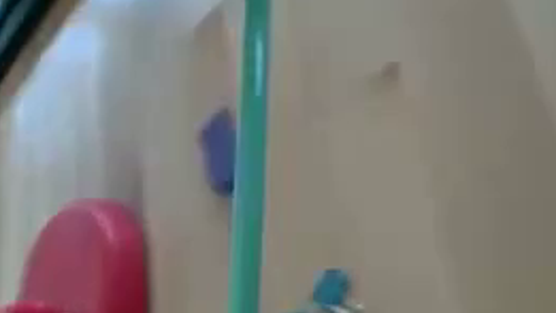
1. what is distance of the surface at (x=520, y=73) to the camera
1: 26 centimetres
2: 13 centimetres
1
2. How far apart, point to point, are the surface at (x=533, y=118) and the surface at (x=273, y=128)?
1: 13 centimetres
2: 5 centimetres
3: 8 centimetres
1
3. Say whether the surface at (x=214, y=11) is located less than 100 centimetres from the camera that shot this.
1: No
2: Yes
2
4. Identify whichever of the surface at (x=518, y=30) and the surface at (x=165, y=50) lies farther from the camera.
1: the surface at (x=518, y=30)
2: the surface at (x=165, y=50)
2
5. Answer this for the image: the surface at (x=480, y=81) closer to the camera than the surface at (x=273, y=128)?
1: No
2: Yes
2
